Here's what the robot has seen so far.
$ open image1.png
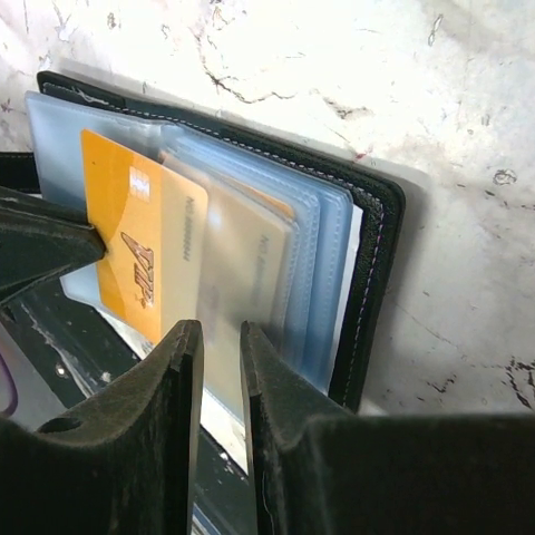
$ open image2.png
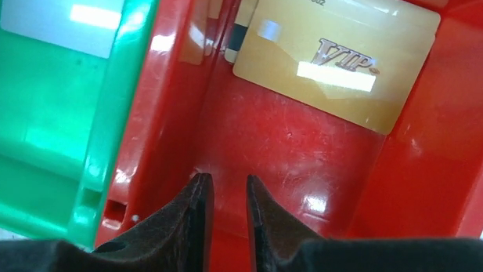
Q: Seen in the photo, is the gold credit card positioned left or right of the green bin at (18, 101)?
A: Right
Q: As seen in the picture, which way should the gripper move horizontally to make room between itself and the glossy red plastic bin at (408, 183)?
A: Left
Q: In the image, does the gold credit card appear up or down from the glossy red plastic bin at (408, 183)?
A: Up
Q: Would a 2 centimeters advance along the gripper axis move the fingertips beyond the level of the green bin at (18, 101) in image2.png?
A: Nope
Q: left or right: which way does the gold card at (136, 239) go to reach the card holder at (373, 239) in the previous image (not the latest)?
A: Right
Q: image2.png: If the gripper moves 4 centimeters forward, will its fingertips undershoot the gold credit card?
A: Yep
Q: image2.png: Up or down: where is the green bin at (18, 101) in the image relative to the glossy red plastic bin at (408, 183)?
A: Up
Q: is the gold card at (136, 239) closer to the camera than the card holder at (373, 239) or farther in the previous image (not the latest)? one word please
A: Farther
